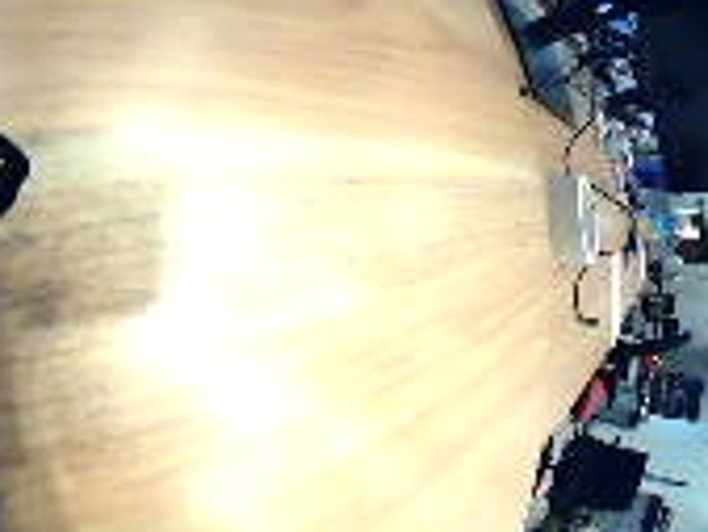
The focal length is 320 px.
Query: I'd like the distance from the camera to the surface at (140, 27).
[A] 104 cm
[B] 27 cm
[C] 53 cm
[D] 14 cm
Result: D
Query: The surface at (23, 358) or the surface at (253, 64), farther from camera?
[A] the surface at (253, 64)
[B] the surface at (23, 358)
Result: A
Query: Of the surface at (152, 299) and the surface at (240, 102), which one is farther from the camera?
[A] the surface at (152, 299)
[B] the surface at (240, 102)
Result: B
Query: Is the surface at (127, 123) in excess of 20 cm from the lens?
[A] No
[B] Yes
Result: A
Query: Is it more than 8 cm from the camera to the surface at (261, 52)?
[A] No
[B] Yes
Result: B
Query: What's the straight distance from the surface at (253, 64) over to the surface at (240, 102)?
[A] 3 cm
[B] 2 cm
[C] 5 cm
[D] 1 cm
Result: A
